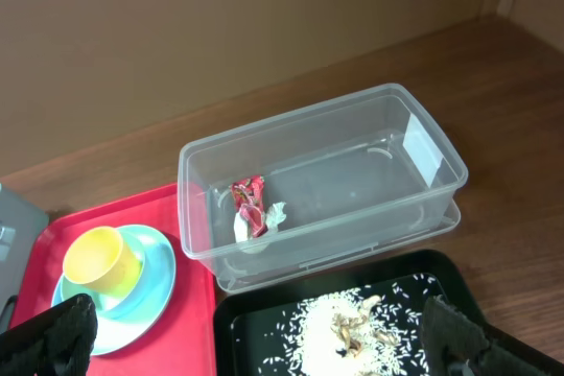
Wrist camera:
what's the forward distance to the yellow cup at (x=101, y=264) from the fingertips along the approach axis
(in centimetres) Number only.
26.1
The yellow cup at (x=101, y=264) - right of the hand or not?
no
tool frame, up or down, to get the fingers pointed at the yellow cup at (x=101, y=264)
down
